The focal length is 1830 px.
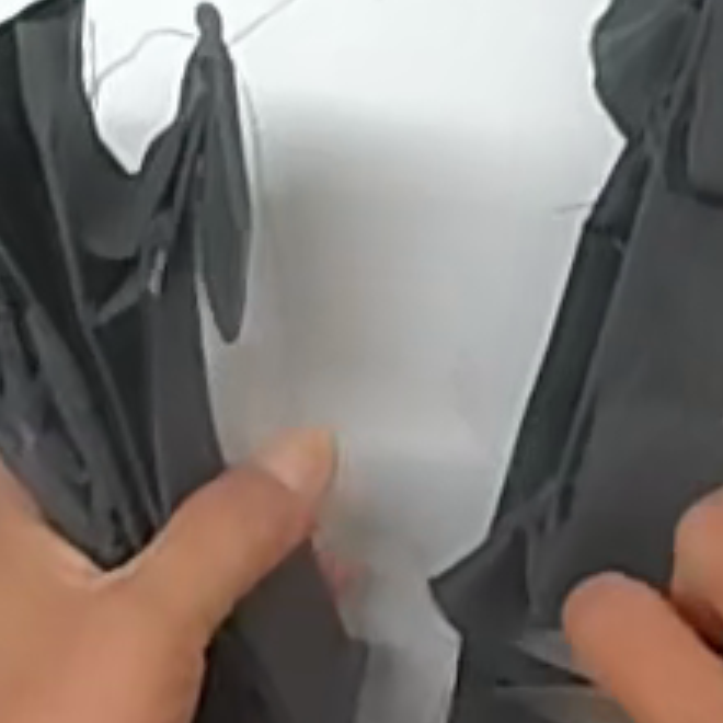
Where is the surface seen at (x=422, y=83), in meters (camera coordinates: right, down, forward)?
(0.014, -0.065, 0.426)

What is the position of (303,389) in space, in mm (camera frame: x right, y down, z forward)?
(-14, 7, 437)

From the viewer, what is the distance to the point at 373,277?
0.432 metres

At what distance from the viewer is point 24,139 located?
0.319 m

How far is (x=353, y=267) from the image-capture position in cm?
43.3

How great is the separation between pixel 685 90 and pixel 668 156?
0.046 ft

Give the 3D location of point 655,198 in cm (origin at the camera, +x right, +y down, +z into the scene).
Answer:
(6.2, -3.4, 38.0)

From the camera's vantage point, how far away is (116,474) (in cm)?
33.8

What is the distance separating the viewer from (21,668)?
12.81 inches

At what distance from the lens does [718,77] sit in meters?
0.373

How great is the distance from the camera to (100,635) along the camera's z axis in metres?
0.324

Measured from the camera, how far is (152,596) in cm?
32.6

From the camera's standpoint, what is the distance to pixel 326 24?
428 mm
